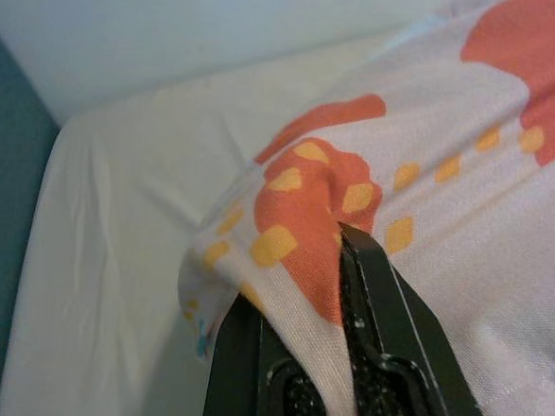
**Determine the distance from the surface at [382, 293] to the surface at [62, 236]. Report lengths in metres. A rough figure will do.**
About 0.63 metres.

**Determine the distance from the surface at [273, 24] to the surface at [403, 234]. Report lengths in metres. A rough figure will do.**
About 0.88 metres.

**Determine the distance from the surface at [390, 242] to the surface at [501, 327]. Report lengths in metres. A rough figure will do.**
About 0.03 metres.

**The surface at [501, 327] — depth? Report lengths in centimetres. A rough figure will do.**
About 8 centimetres.

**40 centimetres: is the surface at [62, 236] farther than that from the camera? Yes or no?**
Yes.

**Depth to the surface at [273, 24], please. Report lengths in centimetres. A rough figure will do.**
About 88 centimetres.

